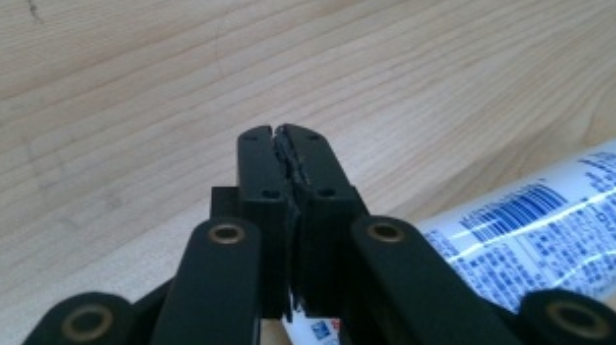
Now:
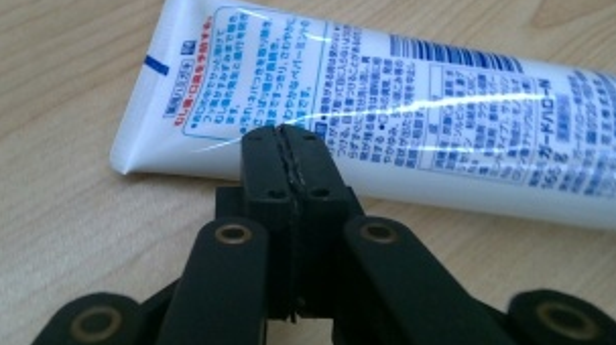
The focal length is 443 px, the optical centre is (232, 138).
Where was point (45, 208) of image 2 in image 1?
hidden
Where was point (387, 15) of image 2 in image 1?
[463, 130]
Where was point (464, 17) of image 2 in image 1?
[526, 134]
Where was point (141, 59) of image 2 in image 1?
hidden
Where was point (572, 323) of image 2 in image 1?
on the gripper
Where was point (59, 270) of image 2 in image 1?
hidden
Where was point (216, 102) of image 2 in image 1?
hidden
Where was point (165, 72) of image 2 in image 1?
hidden
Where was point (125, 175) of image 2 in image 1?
hidden
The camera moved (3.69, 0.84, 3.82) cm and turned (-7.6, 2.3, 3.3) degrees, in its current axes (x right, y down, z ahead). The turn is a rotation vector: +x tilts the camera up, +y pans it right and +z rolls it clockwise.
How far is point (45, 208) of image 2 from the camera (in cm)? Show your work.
Match in image 1: hidden, so can't triangulate
Depth: about 11.6 cm
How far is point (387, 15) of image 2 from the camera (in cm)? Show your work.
Match in image 1: (463, 130)
Lens distortion: small
Corrected for the turn = (463, 130) rotated by (7.6, -2.3, -3.3) degrees = (441, 59)
Disparity in x = 441 - 387 = 54 px
Pixels from centre = 441 - 232 = 209 px
Depth = (focal length * move right - pixels from centre * move ahead) / disparity = (443 * 3.69 - 209 * 3.82) / 54 = (1634.67 - 798.38) / 54 = 836.29 / 54 = 15.5 cm
